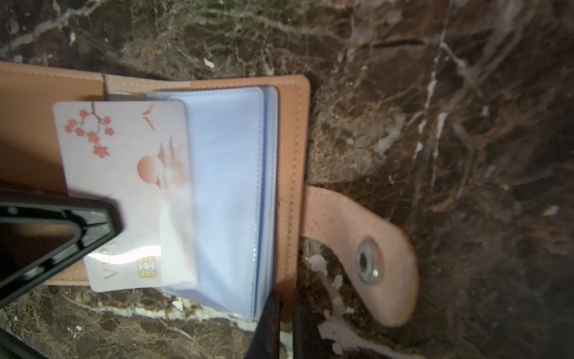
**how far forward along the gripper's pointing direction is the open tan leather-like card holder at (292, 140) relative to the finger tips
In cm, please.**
2.2 centimetres

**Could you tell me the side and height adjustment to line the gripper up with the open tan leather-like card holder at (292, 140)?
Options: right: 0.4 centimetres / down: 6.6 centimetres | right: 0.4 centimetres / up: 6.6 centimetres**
right: 0.4 centimetres / up: 6.6 centimetres

